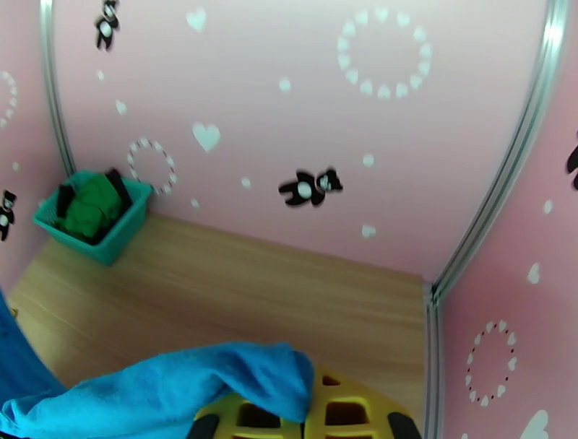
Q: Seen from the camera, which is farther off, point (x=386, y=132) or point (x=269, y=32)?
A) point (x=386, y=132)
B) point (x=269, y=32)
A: A
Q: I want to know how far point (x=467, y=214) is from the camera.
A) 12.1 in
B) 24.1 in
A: B
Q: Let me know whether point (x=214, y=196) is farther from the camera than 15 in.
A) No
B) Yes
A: B
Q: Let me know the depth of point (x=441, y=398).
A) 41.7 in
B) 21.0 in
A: B
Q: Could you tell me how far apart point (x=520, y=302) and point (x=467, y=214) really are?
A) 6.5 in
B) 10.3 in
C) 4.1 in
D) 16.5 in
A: B
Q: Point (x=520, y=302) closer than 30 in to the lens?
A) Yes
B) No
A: A
